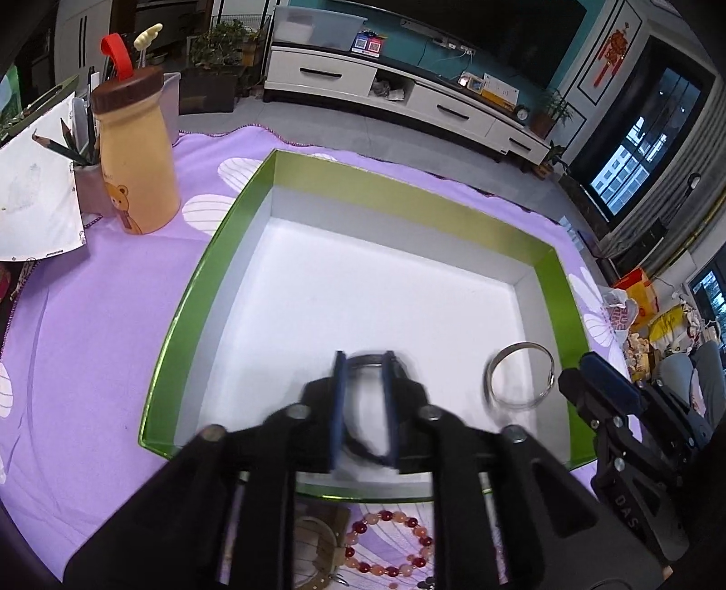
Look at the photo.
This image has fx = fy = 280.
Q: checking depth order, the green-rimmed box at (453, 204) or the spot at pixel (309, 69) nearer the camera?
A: the green-rimmed box at (453, 204)
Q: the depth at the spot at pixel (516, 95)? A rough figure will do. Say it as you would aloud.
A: one hundred forty-nine centimetres
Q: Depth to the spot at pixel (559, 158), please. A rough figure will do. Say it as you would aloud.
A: one hundred eighty-seven centimetres
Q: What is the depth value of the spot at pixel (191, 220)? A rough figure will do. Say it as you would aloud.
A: twenty-one centimetres
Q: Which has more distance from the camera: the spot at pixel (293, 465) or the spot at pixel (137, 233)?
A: the spot at pixel (137, 233)
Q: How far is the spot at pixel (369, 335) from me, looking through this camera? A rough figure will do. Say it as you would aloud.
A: twenty centimetres
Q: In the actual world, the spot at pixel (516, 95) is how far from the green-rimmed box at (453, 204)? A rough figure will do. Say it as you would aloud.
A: two hundred seventeen centimetres
